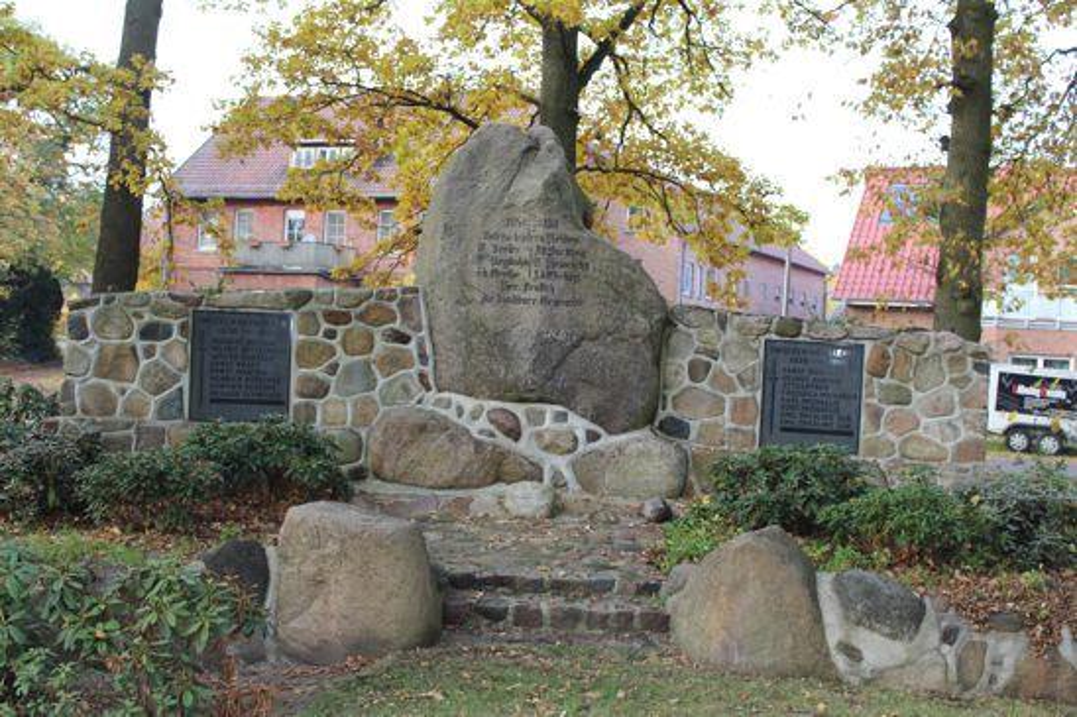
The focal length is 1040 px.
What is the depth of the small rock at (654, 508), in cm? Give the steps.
Opposite edges: (639, 510), (672, 510)
Actual span ~ 26.9 cm
Span in pixels = 672 - 639 = 33 px
Depth = focal length * actual span / span in pixels = 1040 * 26.9 / 33 = 847.8 cm
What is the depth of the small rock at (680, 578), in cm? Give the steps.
Opposite edges: (688, 562), (663, 599)
Actual span ~ 27.1 cm
Span in pixels = sqrt((688 - 663)**2 + (599 - 562)**2) = 45 px
Depth = focal length * actual span / span in pixels = 1040 * 27.1 / 45 = 626.3 cm
